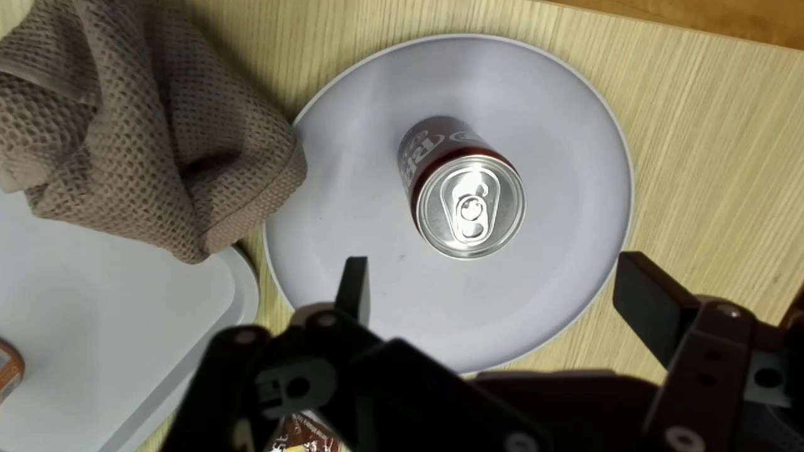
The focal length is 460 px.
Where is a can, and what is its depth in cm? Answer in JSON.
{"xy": [461, 182], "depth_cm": 21.5}
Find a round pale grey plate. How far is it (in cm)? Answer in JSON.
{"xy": [478, 309], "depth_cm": 37.1}
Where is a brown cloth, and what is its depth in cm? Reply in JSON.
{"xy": [152, 156], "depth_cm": 21.9}
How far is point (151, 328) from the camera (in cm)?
34.9
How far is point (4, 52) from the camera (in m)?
0.222
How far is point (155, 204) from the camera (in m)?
0.230
